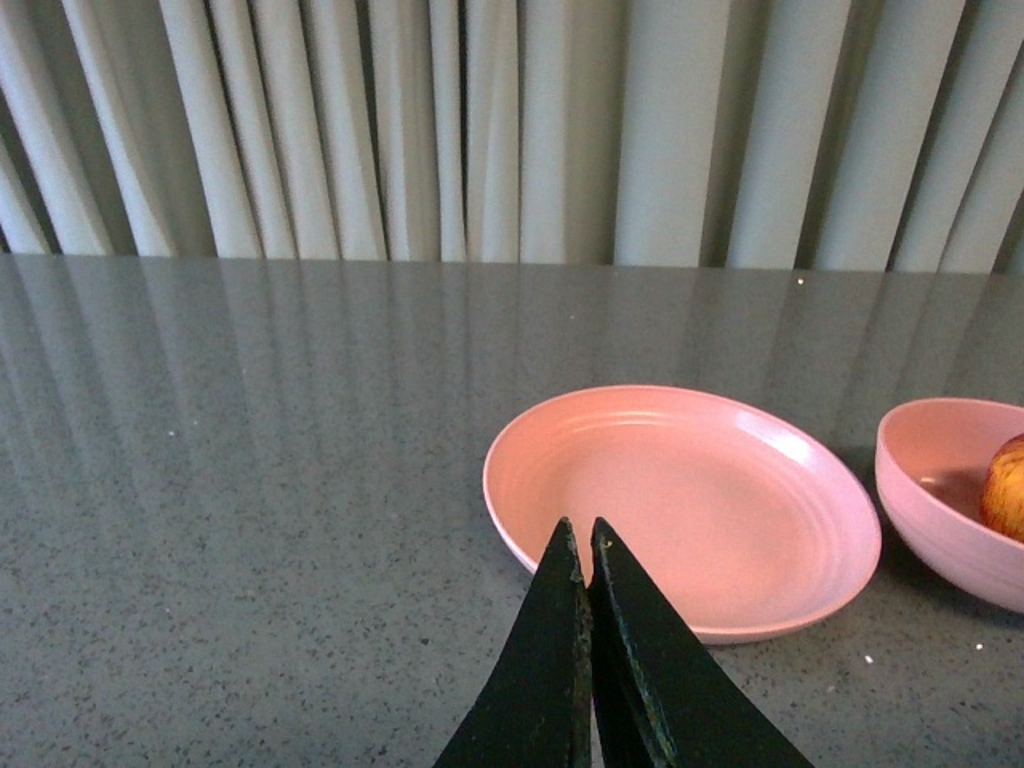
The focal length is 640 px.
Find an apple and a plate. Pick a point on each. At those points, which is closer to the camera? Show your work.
Apple: pixel (1004, 480), depth ~ 29.8 cm
Plate: pixel (744, 519), depth ~ 33.5 cm
Comparison: 29.8 < 33.5
Answer: apple
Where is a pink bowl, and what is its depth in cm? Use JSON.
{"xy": [940, 444], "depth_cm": 35.3}
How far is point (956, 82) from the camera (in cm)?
61.8
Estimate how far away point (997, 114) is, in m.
0.637
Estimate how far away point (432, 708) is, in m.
0.242
